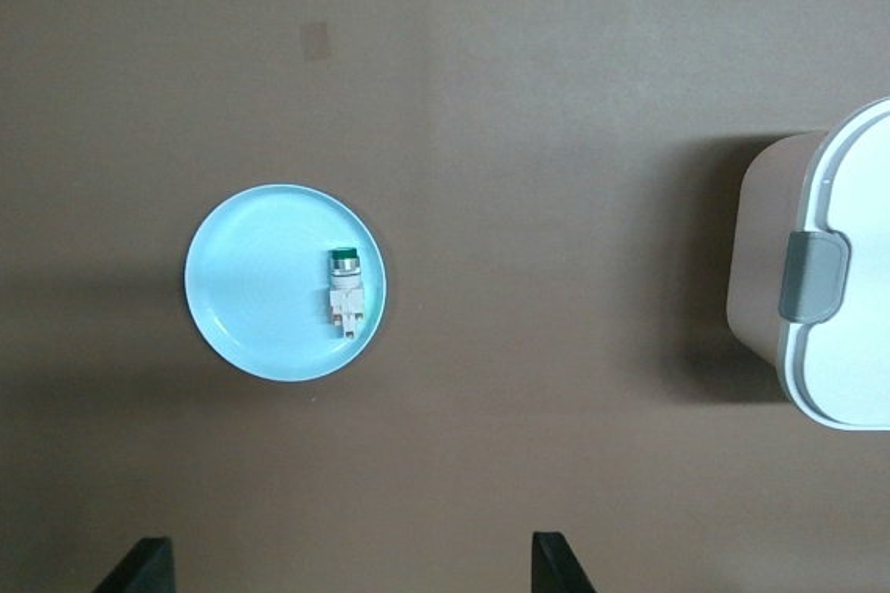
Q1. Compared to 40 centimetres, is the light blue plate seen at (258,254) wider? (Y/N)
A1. N.

